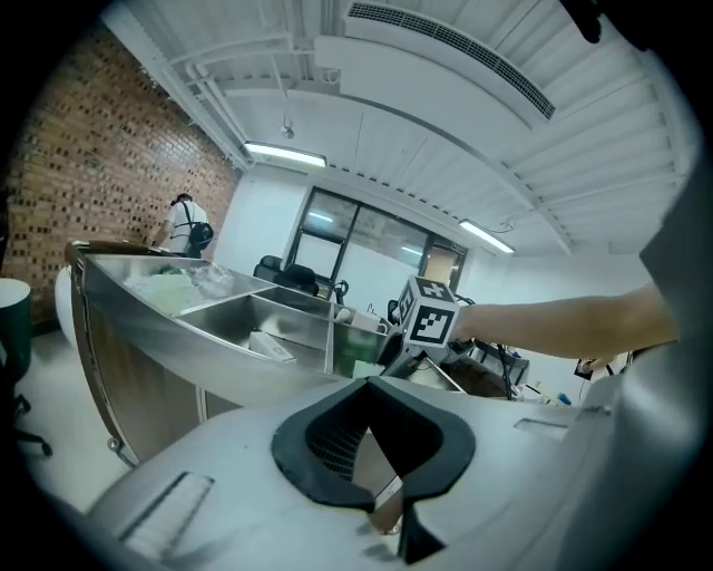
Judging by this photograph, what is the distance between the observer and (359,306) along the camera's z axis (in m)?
3.022

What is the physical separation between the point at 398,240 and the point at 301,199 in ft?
6.114

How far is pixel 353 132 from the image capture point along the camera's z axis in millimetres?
1566

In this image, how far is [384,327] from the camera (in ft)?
1.648

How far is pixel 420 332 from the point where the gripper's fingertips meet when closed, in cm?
13.3

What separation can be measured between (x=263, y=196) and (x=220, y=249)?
1.198m

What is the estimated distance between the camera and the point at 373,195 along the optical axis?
2.684 m

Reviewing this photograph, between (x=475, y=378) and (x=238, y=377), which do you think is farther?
(x=475, y=378)

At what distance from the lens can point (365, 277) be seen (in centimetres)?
300.2

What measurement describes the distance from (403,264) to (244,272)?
2840mm

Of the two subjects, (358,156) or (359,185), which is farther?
(359,185)

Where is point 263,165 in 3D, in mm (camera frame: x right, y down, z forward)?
(-1713, -2185, 2414)

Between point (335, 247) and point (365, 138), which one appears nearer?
point (365, 138)

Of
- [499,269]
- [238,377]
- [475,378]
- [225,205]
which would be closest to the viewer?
[238,377]

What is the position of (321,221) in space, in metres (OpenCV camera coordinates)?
(-0.656, -1.157, 2.840)

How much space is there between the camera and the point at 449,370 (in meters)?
0.569

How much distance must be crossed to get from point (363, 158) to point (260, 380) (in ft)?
8.748

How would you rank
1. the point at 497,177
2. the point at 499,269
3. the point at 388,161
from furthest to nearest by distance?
the point at 499,269, the point at 388,161, the point at 497,177

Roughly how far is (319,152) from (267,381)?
291.2cm

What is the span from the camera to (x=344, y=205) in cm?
285.1

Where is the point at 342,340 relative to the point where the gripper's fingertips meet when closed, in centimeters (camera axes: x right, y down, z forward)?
(-4.5, 7.4, 27.1)

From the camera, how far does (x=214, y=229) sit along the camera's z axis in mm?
2252

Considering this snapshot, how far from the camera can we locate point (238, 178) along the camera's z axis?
7.655 ft

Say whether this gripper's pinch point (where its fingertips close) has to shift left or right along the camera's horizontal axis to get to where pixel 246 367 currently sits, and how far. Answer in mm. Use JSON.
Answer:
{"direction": "left", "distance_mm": 127}

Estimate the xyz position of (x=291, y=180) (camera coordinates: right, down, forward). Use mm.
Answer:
(-1156, -1838, 2509)

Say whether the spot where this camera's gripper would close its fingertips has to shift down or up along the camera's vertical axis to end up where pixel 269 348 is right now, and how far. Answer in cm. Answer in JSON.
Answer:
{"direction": "down", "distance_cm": 5.0}

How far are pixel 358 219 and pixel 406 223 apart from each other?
0.911m
